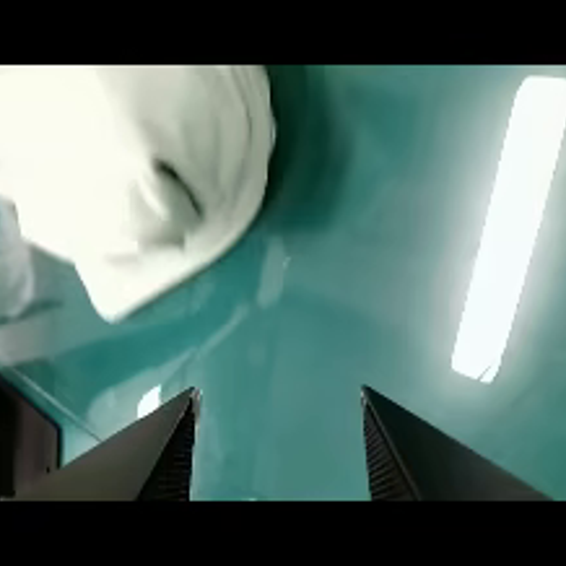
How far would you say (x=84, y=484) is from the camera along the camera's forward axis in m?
0.106

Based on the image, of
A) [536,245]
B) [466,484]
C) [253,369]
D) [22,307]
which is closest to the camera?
[466,484]

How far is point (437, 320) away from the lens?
29.8 centimetres

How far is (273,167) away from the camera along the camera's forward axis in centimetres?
35.0

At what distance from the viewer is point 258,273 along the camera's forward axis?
36.9 cm

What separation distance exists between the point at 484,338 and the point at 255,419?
0.165m

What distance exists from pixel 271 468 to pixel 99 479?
0.957 feet

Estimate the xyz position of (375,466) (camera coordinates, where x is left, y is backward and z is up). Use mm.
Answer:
(-24, -154, -48)

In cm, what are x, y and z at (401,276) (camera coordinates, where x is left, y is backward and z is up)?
(-6.0, -30.8, 0.3)

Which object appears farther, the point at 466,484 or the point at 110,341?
the point at 110,341

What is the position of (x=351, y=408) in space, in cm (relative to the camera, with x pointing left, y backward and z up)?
(-3.9, -33.7, -7.1)

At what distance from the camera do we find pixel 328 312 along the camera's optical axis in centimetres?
33.9

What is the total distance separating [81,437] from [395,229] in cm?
37.9

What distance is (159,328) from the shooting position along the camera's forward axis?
1.446 feet

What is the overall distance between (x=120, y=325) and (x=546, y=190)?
0.330 meters

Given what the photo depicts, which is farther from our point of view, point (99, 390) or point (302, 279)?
point (99, 390)

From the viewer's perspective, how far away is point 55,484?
4.16 inches

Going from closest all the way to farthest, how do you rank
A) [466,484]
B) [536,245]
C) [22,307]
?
1. [466,484]
2. [536,245]
3. [22,307]

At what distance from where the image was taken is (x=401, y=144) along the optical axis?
30.0 centimetres

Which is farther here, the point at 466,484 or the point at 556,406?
the point at 556,406

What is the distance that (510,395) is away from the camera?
0.912ft

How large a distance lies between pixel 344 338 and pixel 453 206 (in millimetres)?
93

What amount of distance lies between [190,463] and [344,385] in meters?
0.191
